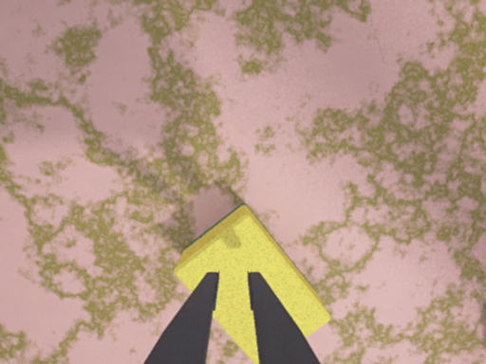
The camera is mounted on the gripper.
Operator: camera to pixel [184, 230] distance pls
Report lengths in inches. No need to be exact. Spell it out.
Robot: seven inches
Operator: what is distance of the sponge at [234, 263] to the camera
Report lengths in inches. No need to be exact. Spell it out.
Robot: six inches
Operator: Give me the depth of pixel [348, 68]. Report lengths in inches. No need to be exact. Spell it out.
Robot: seven inches
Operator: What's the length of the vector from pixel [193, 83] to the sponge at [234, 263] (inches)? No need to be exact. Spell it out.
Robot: five inches
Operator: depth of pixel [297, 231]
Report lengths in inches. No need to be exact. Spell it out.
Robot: seven inches
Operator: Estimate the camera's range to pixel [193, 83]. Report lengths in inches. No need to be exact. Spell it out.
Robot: seven inches
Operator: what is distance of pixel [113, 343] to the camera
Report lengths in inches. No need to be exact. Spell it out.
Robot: eight inches
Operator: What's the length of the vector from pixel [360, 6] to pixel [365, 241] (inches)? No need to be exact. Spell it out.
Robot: seven inches
